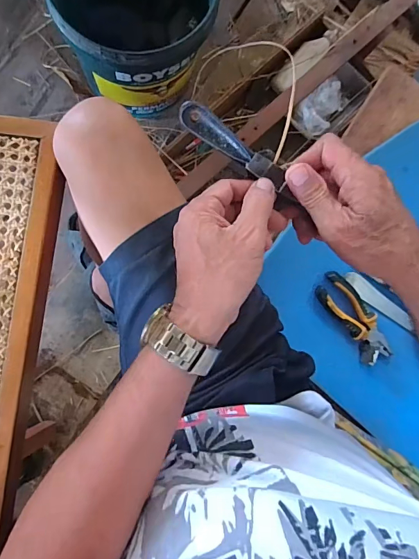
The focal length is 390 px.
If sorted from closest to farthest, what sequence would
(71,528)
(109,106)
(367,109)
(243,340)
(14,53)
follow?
(71,528), (109,106), (243,340), (367,109), (14,53)

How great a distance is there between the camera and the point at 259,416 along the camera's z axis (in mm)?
400

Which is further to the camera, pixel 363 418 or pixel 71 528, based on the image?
pixel 363 418

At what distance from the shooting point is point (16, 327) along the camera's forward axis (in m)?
0.438

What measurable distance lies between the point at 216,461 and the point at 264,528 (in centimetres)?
6.7

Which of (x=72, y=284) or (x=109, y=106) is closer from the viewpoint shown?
(x=109, y=106)

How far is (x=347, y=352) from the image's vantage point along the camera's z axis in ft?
2.129

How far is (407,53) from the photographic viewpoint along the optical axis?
95.0cm

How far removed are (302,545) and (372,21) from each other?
79.1cm

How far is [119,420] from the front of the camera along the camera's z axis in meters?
0.287

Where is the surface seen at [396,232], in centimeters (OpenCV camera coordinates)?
(14.1, -3.8, 30.3)

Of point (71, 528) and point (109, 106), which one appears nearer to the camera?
point (71, 528)

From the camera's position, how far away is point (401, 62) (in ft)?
3.066

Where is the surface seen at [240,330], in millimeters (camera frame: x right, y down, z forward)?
(33, 54, 452)

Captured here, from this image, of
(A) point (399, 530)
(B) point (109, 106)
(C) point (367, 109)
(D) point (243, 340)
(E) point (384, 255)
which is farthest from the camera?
(C) point (367, 109)

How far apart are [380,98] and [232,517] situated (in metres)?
0.606

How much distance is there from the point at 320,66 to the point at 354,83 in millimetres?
182

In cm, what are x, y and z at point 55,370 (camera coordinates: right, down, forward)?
(-34.7, 19.8, 87.6)

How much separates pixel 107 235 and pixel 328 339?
0.396 meters

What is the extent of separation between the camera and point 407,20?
38.30 inches

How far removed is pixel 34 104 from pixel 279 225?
0.800m

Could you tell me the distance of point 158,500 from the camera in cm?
31.1

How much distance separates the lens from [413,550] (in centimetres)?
21.7
